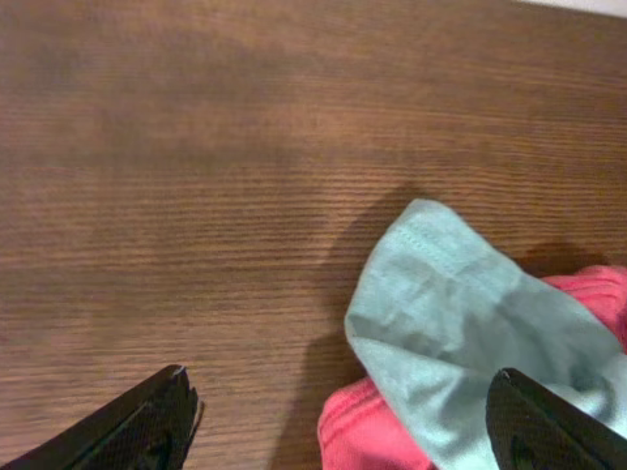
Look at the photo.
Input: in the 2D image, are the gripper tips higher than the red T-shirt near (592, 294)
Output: no
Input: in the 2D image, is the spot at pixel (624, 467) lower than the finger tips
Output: yes
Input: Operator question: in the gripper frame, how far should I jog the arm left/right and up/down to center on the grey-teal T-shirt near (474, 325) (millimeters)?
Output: 52 mm to the right; 29 mm down
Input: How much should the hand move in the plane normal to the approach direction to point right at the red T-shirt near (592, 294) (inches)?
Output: 4.2 in to the right; 1.0 in down
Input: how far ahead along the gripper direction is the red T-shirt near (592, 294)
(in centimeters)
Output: 8.1 cm
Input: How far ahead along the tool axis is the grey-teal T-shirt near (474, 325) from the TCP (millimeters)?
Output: 62 mm
